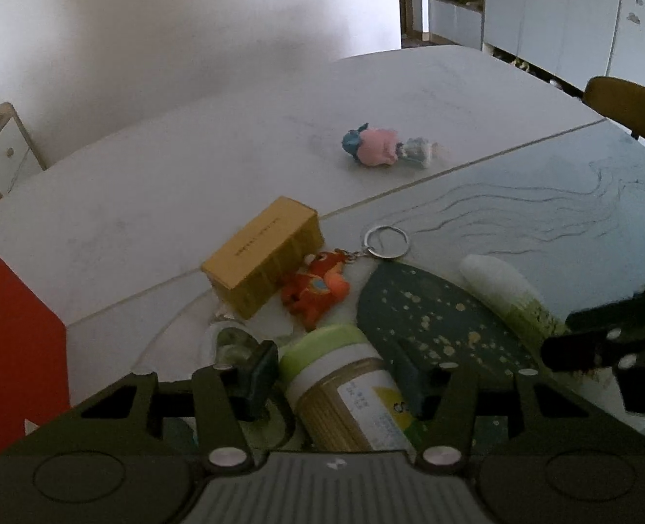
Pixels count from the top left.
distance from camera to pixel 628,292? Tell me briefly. Along the camera's viewing axis, pixel 628,292 is 17.8 centimetres out.
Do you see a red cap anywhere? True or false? False
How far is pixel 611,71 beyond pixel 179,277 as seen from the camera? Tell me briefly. Pixel 611,71 is farther from the camera than pixel 179,277 by 99.9 centimetres.
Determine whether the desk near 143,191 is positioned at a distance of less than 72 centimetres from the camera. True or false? True
